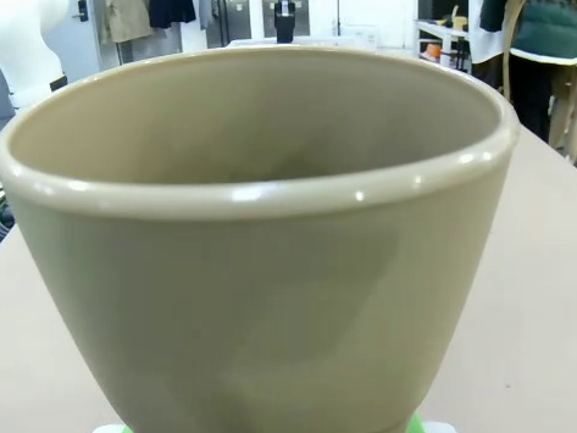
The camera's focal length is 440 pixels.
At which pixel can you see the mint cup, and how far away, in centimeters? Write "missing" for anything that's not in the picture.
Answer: missing
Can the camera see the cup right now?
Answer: yep
